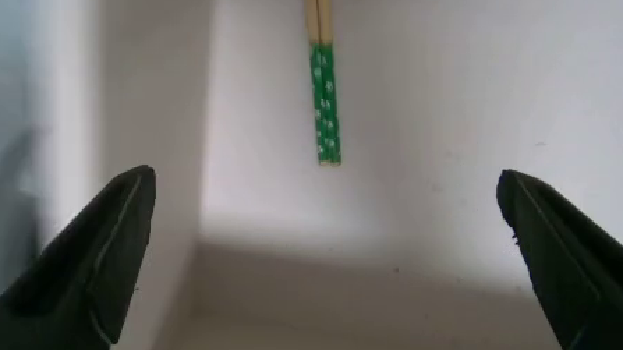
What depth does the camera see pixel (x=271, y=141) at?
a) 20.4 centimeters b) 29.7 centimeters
b)
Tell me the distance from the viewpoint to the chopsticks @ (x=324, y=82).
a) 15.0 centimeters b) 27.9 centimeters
b)
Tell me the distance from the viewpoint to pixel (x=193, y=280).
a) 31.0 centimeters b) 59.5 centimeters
a)
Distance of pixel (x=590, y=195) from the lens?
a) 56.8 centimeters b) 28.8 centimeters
b)
